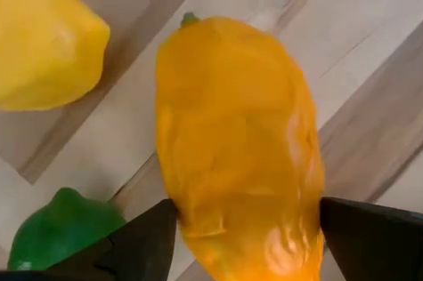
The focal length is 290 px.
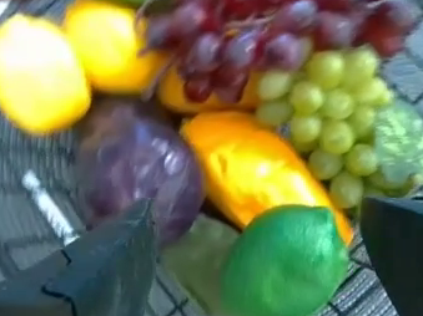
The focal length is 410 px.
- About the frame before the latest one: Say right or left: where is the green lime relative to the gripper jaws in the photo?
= left
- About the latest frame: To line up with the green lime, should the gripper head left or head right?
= right
